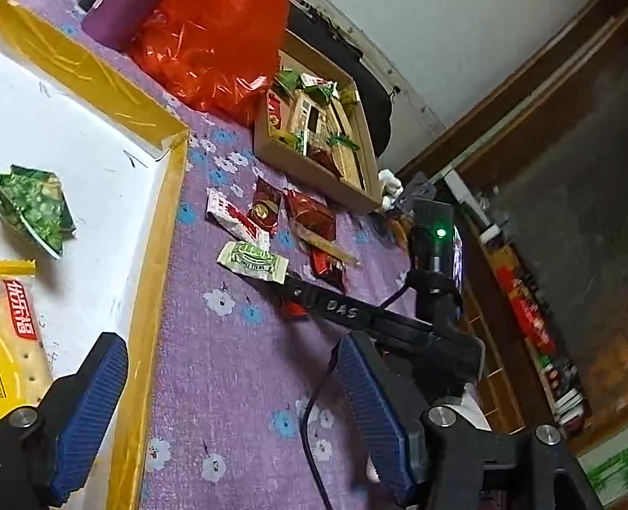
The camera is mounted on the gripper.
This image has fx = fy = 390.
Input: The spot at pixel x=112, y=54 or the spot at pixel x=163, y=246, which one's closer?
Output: the spot at pixel x=163, y=246
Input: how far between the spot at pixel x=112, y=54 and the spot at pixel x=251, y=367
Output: around 34.1cm
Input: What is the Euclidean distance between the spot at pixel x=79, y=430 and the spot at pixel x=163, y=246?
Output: around 15.1cm
